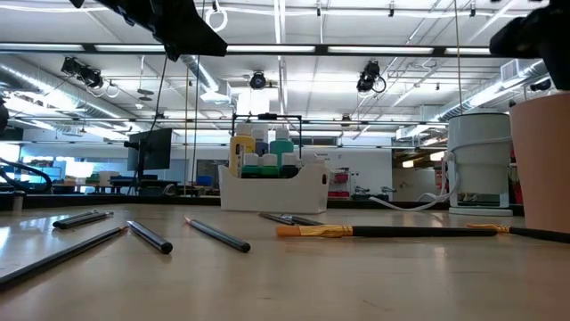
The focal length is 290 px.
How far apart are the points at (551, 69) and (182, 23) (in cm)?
43.0
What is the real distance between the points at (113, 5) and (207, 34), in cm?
13.1
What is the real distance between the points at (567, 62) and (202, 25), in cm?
42.2
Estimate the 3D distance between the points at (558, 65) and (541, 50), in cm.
2.5
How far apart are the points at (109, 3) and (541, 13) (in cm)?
51.4
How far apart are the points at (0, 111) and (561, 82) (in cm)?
66.7
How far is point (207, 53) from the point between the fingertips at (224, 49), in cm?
2.8
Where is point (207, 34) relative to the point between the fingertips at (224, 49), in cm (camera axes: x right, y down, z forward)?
-1.9, -1.1, -2.8
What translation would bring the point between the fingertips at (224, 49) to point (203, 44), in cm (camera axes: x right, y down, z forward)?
-2.6, 0.1, -2.4
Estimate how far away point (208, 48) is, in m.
0.452
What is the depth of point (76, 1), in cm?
39.8
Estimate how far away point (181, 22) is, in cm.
40.0
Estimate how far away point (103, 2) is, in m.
0.401
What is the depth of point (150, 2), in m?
0.338
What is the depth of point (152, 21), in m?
0.399
